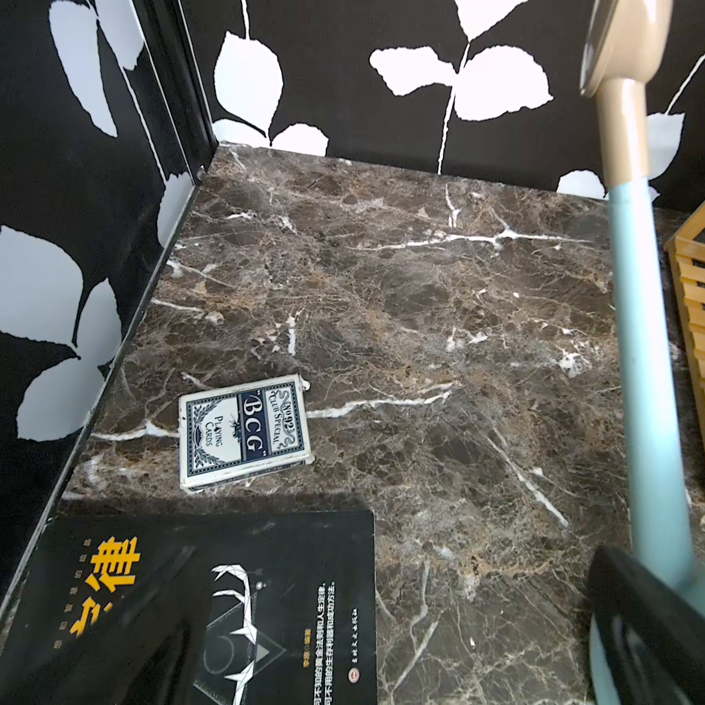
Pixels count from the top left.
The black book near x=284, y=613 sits 0.19 m from the gripper's fingertips.
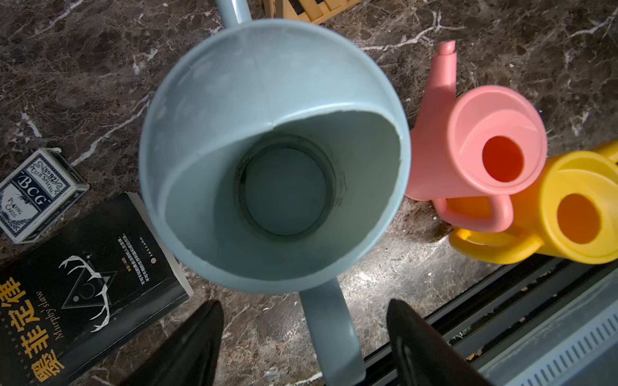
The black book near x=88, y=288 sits 0.30 m from the gripper's fingertips.
